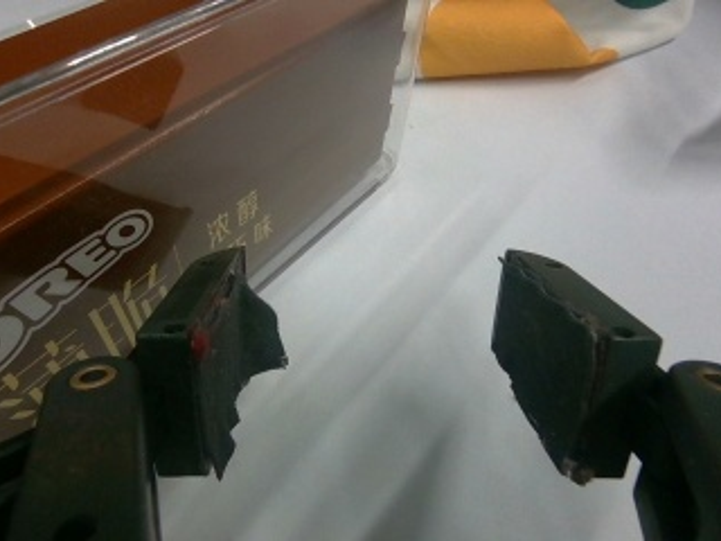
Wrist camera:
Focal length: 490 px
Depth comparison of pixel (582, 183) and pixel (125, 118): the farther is pixel (582, 183).
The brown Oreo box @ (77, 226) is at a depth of 3 inches.
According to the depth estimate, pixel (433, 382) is 5 inches from the camera.
